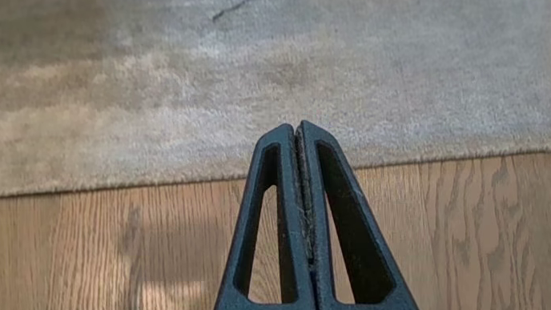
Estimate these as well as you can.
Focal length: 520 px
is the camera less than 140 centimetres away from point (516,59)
Yes

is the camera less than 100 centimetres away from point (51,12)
Yes

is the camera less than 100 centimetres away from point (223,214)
Yes

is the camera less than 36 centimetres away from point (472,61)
No

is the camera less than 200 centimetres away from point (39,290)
Yes

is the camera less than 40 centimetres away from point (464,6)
No

